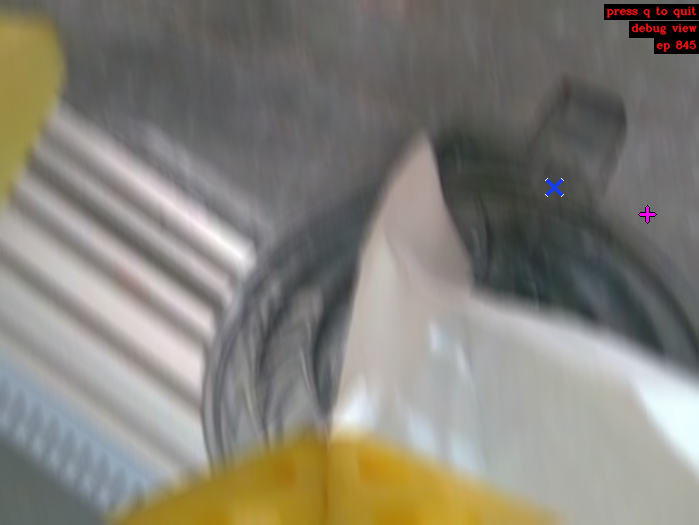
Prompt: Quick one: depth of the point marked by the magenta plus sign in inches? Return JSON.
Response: {"value_in": 11.5}

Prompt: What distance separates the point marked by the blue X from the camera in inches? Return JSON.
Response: {"value_in": 5.3}

